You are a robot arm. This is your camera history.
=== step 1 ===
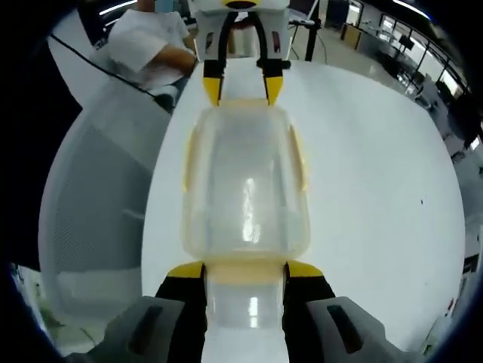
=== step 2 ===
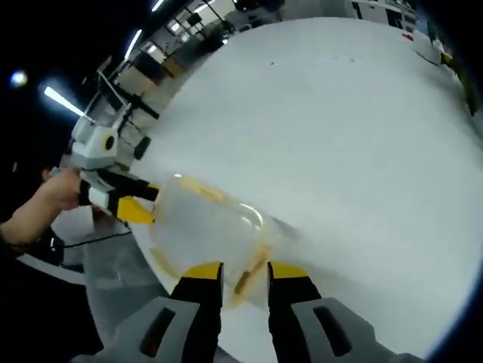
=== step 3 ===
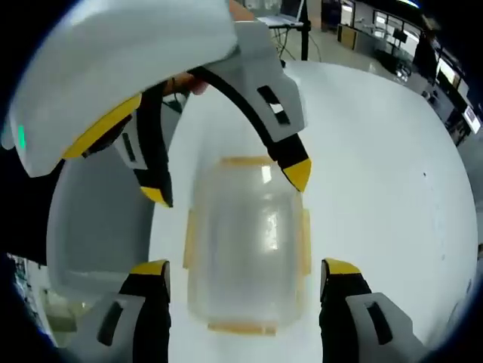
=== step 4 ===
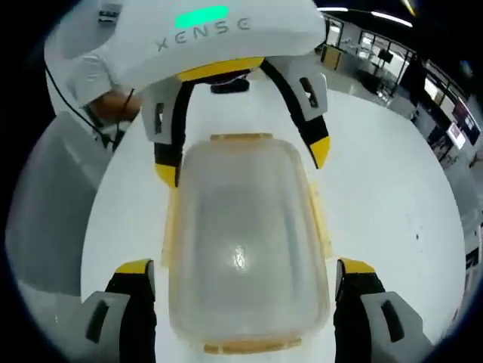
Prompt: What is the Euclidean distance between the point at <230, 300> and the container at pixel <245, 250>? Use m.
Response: 0.064

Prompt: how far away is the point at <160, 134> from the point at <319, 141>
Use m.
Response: 0.127

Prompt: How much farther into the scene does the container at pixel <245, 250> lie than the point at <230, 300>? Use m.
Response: 0.034

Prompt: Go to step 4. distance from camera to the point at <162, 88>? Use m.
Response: 0.078

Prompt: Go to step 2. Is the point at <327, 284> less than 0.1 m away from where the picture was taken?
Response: No

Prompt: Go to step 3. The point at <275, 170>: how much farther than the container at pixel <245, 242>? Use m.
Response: 0.040

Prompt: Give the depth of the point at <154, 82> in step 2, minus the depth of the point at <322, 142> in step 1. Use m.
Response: 3.373

